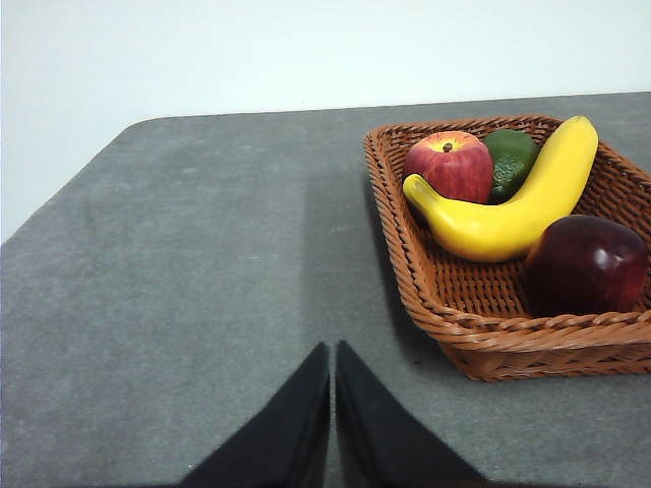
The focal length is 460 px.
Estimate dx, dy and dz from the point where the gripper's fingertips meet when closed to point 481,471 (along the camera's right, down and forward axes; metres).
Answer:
(0.067, 0.075, 0.091)

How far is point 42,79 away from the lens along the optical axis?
2.147ft

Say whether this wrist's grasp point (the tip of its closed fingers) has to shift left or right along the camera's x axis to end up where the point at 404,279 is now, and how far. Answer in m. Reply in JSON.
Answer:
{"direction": "right", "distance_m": 0.036}

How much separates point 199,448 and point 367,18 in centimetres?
59.4

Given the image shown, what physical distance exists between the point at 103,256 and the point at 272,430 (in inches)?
13.62

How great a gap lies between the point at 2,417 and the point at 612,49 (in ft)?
2.720

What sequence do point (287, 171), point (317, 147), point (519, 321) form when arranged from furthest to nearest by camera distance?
point (317, 147) > point (287, 171) > point (519, 321)

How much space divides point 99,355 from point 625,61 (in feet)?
2.597

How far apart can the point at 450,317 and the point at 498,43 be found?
23.25 inches

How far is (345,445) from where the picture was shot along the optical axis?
0.346 feet

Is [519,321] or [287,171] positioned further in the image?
[287,171]

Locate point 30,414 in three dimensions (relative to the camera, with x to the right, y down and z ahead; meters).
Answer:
(-0.163, 0.092, 0.249)

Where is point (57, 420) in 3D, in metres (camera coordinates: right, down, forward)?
(-0.146, 0.093, 0.246)

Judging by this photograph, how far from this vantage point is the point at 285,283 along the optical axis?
1.114 feet

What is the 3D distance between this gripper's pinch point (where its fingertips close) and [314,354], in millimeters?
11

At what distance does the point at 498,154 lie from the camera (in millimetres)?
379

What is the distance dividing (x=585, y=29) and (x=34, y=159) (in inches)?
33.21

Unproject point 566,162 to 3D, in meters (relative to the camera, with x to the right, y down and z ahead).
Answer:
(0.173, -0.061, 0.345)

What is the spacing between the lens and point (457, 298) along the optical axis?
0.304 metres

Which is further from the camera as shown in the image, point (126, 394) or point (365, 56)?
point (365, 56)

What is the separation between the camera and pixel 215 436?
23.4 cm

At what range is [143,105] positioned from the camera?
0.683 metres

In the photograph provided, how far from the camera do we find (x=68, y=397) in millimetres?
259

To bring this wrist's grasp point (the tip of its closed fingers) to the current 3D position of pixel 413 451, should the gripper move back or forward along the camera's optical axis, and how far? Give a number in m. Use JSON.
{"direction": "back", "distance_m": 0.050}

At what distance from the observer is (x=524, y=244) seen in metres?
0.310

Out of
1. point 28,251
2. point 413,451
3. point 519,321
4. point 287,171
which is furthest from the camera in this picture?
point 287,171
